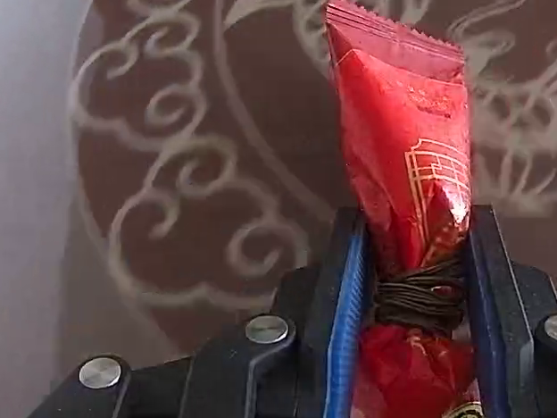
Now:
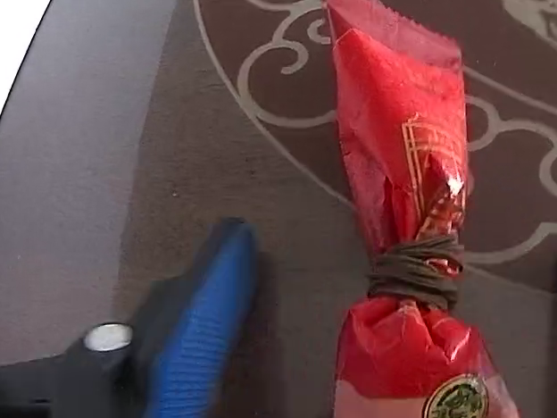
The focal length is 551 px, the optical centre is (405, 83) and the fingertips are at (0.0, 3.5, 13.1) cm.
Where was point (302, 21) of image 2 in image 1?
[171, 167]
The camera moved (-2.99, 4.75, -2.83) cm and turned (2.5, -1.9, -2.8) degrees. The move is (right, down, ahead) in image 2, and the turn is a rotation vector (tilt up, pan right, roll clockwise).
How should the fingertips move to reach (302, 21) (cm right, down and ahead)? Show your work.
In image 1: (171, 167)
Lens distortion: noticeable, but triangulation still works here
With the camera's turn undone = (171, 167) rotated by (-2.5, 1.9, 2.8) degrees = (186, 179)
Disparity in y = 179 − 21 = 158 px
Pixels from centre = 179 − 83 = 96 px
Depth = (focal length × move down − pixels from centre × move ahead) / disparity = (551 × 4.75 − 96 × (-2.83)) / 158 = (2617.25 − (-271.68)) / 158 = 2888.93 / 158 = 18.3 cm
Right of the camera = (x − centre x) × depth / focal length = (302 − 405) × 18.3 / 551 = -3.4 cm
Down from the camera = (y − centre y) × depth / focal length = (21 − 83) × 18.3 / 551 = -2.1 cm
From the fingertips = (right, down, depth) − fingertips = (-3.4, -2.1, 18.3) − (0.0, 3.5, 13.1) = (-3.4, -5.6, 5.2) cm
Between the fingers? no
